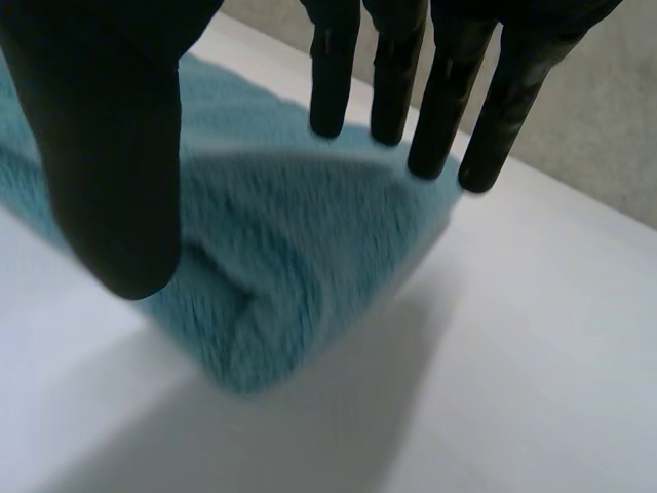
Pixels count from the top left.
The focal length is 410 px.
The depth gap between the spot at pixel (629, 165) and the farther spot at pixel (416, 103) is 107 mm.
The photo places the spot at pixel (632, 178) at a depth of 530 mm.
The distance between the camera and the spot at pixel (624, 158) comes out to 528 mm.
